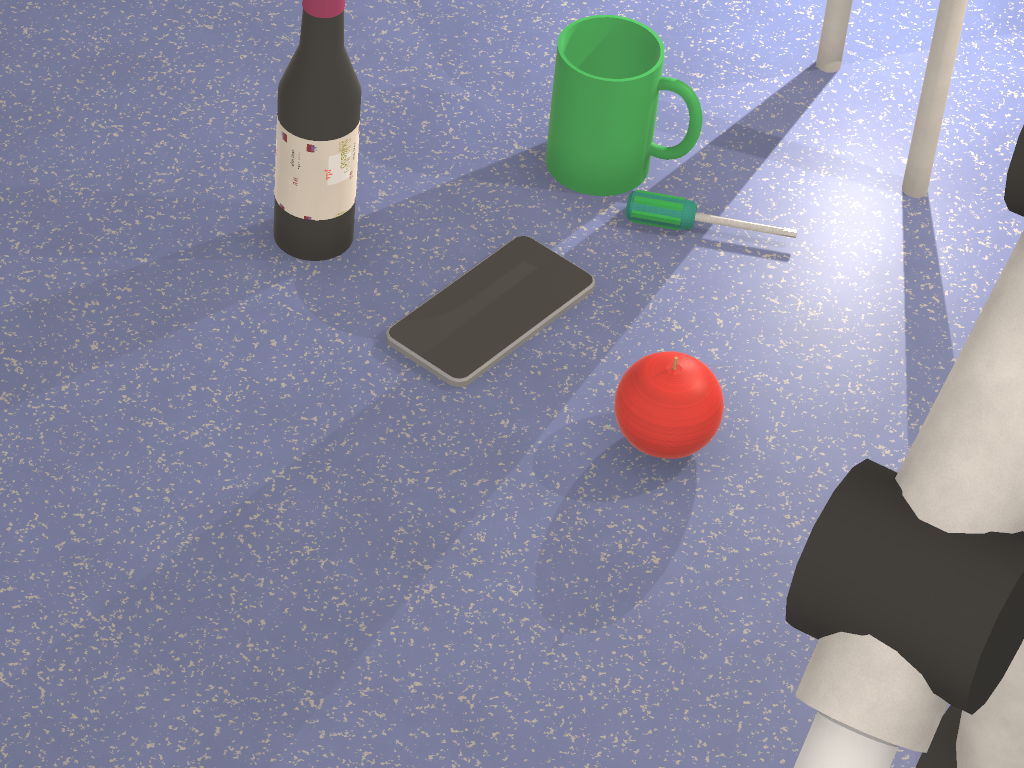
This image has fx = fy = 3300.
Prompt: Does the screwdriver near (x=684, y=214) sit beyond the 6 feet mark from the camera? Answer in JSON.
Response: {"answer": true}

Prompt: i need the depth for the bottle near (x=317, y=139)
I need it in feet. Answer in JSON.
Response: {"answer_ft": 7.8}

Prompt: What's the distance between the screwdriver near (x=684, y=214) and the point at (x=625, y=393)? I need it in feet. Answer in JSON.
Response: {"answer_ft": 0.8}

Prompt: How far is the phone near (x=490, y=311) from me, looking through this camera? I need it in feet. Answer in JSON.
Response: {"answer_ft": 7.9}

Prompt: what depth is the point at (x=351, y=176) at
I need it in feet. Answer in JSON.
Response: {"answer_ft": 7.9}

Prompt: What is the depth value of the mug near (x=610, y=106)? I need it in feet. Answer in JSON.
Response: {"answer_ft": 8.1}

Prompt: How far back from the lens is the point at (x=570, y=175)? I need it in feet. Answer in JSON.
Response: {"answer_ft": 8.3}

